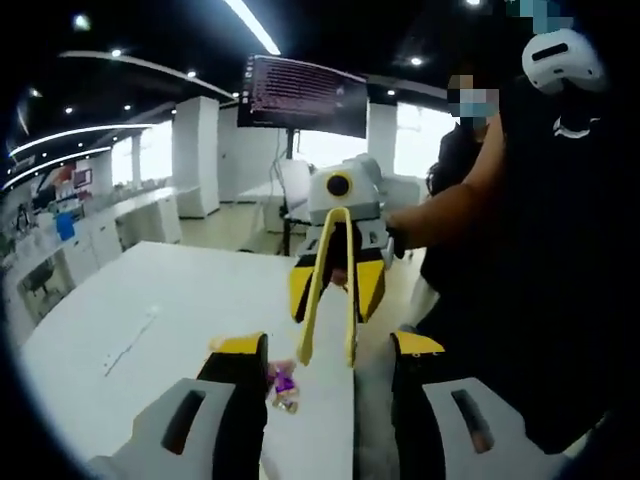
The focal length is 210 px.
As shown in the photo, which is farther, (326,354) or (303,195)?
(303,195)

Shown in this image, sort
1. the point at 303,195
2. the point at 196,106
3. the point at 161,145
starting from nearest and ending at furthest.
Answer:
1. the point at 303,195
2. the point at 196,106
3. the point at 161,145

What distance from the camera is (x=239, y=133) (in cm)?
414.1

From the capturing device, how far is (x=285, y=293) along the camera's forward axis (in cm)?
65.1

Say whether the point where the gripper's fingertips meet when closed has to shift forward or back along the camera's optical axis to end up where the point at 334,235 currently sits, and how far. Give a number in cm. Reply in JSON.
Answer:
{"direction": "forward", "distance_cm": 10.1}

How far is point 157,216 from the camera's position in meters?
2.251

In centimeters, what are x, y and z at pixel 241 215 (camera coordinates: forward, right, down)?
(401.3, -173.7, -58.8)

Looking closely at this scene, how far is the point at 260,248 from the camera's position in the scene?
2669 mm

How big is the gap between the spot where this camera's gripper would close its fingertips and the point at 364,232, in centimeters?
11.0

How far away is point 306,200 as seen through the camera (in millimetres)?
1059

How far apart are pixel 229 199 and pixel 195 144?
67.52 inches

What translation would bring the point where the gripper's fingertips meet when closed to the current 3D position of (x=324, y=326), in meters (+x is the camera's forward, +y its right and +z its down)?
(0.404, -0.005, 0.164)

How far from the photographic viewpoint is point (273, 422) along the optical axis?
0.891 ft

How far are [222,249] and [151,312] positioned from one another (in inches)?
90.19

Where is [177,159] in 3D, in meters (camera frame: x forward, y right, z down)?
(3.330, -3.121, -1.770)

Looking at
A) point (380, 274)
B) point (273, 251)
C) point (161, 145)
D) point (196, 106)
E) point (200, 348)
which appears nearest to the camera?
point (380, 274)

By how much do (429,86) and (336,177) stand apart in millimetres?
4351

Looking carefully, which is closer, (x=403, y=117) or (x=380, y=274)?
(x=380, y=274)

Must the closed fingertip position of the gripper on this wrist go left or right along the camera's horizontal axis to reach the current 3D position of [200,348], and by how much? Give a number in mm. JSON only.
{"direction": "left", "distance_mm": 306}

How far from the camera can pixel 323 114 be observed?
0.802 m

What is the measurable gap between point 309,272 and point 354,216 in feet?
0.297

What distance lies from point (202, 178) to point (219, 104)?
203.1 cm

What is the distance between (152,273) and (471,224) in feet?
3.413

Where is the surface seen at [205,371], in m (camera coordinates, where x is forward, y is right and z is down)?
(0.065, -0.050, 0.052)

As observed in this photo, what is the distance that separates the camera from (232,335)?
462 millimetres

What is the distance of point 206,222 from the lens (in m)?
3.550
